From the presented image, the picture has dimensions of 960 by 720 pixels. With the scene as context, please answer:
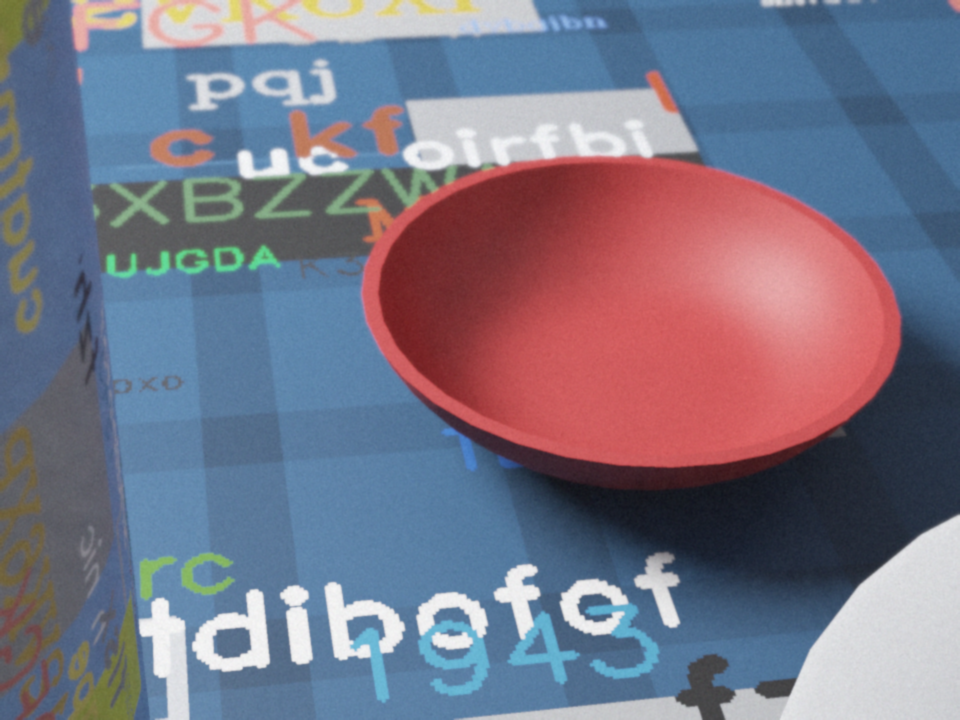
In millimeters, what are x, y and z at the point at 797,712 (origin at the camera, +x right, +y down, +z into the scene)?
(47, 52, 263)

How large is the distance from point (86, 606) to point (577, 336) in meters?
0.193

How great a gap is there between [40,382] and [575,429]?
0.188 meters

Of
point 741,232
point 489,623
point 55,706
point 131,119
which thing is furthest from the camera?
point 131,119

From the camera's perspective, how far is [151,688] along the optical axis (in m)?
0.284

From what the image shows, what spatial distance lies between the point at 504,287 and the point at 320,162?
0.073 metres

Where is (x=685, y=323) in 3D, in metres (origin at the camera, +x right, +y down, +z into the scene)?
(0.042, -0.008, 0.363)

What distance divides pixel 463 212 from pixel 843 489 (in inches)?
3.79

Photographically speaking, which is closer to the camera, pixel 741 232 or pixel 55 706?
pixel 55 706

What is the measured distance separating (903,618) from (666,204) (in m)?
0.122

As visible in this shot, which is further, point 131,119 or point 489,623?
point 131,119

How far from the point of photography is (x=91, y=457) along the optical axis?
0.171 meters

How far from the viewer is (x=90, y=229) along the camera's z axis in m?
0.167

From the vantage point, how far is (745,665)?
29.3cm

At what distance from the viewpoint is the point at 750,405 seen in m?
0.342

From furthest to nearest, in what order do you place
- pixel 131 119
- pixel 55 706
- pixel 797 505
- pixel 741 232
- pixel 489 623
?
pixel 131 119, pixel 741 232, pixel 797 505, pixel 489 623, pixel 55 706

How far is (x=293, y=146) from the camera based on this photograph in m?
0.421

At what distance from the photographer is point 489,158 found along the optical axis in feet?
1.379

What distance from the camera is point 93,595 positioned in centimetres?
17.8

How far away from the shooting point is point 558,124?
43.5cm

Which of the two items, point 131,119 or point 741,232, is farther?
point 131,119

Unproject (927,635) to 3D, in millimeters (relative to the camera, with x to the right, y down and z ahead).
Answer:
(71, 44, 280)

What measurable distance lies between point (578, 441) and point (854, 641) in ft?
0.244
